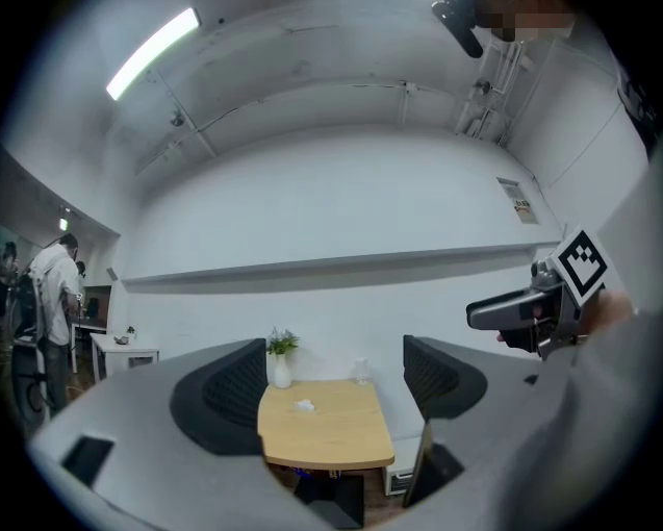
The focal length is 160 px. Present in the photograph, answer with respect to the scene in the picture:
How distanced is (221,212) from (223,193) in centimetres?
26.3

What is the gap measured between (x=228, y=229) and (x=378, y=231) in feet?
3.59

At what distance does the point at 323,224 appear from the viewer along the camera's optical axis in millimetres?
985

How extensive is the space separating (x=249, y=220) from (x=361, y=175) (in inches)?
36.37

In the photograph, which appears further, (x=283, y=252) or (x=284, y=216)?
(x=284, y=216)

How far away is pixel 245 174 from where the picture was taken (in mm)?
1289

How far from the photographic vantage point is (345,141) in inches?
51.34

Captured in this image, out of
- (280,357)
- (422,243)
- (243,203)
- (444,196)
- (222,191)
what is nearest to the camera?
(280,357)

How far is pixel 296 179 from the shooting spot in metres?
1.16

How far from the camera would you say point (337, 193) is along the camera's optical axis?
1.07m

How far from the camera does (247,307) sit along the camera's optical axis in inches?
40.58

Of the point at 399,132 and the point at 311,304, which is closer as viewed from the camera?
the point at 311,304

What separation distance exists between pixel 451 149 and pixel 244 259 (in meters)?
2.20

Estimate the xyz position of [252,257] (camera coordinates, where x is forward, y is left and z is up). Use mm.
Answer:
(966, 517, 51)

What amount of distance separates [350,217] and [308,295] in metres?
0.58

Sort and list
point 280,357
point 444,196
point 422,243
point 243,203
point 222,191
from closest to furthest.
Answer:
point 280,357
point 422,243
point 444,196
point 243,203
point 222,191

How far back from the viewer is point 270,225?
1.03 meters

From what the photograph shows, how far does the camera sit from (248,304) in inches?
40.87

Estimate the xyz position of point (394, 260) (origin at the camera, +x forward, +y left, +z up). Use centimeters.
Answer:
(101.6, -42.9, 3.1)

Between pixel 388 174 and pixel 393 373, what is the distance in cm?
140.7

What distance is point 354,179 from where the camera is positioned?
1098mm

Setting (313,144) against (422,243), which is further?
(313,144)

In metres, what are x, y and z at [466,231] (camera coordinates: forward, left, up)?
(0.870, -0.934, 0.233)
